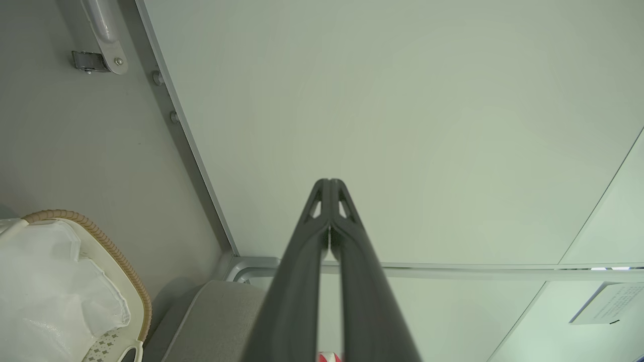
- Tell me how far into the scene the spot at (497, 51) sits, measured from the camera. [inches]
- 18.7 in
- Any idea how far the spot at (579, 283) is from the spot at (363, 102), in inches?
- 38.9 in
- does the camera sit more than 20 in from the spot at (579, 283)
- Yes
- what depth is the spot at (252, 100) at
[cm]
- 59.5 cm
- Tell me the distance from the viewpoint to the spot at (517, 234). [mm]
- 720 mm
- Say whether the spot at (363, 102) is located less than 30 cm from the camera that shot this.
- No
